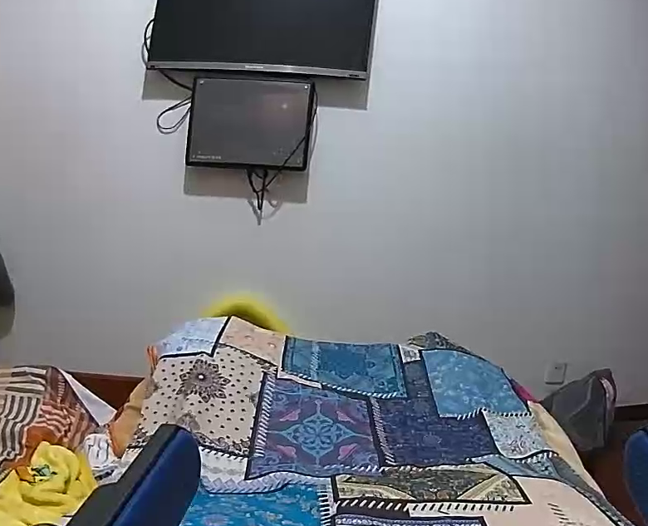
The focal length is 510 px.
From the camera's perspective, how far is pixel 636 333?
1886mm

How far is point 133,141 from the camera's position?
1645 millimetres

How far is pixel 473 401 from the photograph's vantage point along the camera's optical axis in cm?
94.1

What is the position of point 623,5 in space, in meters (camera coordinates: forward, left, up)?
(1.644, -1.177, 1.094)

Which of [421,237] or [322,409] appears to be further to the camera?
[421,237]

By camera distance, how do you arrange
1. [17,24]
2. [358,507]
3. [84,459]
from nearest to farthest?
[358,507]
[84,459]
[17,24]

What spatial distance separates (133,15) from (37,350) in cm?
125.8

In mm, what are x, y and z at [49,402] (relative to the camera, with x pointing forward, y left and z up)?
(1055, 664, -314)

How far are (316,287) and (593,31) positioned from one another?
1.465 m

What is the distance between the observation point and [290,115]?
5.223 feet

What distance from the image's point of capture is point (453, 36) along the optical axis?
5.407 ft

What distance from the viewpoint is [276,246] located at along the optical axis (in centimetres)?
173.3

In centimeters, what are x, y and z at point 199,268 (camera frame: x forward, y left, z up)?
(172.6, 42.9, -1.7)

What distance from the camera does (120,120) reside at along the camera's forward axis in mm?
1630

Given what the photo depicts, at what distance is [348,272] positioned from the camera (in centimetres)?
176.3

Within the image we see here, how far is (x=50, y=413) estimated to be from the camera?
103.1 cm

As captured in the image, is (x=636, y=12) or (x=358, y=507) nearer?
(x=358, y=507)

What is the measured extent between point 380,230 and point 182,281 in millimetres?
709

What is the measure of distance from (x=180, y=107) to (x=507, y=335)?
1449 millimetres

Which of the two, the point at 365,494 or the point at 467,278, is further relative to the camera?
the point at 467,278

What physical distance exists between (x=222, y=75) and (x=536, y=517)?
151.2 cm

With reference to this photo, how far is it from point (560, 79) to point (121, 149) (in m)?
1.606

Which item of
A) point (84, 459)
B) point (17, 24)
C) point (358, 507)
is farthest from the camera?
point (17, 24)
